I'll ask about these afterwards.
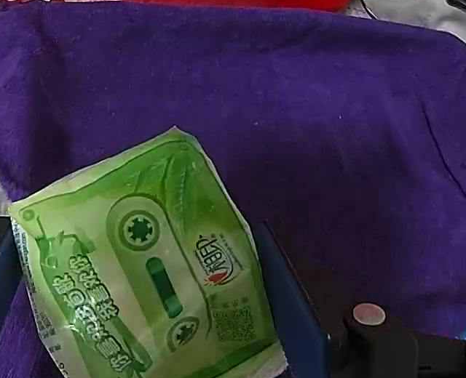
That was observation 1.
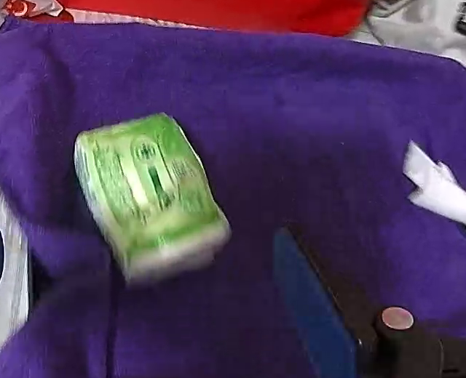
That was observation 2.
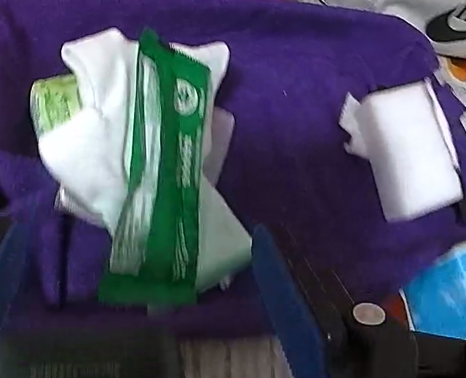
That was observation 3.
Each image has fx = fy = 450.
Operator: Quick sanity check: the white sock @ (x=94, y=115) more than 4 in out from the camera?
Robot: yes
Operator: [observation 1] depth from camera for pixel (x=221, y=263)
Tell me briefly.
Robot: Pixel (x=221, y=263) sits about 4.3 in away.
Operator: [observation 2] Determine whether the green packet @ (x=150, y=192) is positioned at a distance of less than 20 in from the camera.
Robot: yes
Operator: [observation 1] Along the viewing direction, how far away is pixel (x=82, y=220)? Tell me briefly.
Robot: 4.0 in.
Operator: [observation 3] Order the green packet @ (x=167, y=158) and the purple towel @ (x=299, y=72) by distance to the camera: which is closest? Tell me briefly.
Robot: That's the green packet.
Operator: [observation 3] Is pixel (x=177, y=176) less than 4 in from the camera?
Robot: no
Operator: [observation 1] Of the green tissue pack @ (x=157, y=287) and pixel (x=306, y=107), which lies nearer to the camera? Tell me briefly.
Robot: The green tissue pack @ (x=157, y=287) is nearer.
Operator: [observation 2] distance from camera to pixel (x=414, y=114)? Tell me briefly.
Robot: I'd estimate 12.7 in.
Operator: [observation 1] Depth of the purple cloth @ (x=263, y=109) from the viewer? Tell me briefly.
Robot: 10.6 in or so.
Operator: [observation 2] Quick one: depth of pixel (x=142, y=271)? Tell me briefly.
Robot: Looks like 7.5 in.
